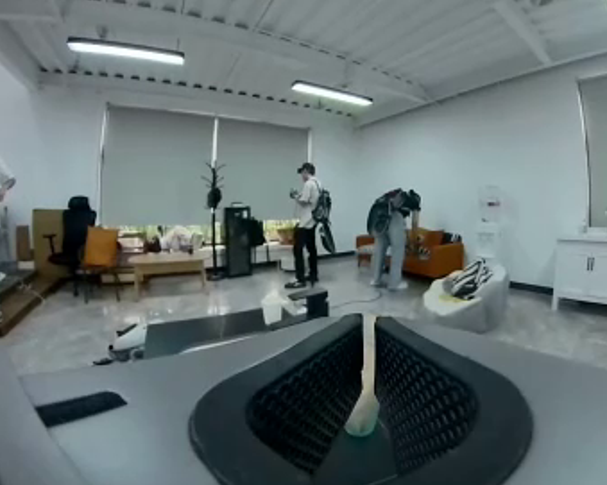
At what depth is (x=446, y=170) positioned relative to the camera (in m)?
3.399

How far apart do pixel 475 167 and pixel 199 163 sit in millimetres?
4115

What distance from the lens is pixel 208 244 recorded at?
4.440 metres

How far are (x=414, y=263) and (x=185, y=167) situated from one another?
3.679 metres

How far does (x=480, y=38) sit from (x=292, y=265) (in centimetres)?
403.4

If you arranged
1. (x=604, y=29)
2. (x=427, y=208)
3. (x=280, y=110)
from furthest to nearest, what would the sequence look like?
(x=280, y=110), (x=427, y=208), (x=604, y=29)

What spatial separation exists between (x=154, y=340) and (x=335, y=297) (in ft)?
8.094

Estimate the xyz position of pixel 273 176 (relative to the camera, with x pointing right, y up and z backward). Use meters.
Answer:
(-0.543, 1.111, -4.610)

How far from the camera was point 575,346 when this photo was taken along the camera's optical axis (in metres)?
1.391

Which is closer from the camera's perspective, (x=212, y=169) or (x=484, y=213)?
(x=484, y=213)

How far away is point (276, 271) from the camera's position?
4439mm

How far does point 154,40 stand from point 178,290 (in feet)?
9.559

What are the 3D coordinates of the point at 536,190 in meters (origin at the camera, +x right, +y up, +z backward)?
(2.640, 0.487, -2.341)

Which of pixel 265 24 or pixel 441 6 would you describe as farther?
pixel 265 24

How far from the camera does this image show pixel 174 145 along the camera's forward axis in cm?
400.8

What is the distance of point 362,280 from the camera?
146.32 inches

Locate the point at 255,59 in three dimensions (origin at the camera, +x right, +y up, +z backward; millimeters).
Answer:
(-692, 2162, -2874)

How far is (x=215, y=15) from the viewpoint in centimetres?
197.9

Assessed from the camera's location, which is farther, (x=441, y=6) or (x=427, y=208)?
(x=427, y=208)

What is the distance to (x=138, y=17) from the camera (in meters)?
1.822

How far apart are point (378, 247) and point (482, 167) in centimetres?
175.1

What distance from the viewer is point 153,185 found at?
13.173 feet

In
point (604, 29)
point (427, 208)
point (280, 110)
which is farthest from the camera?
point (280, 110)
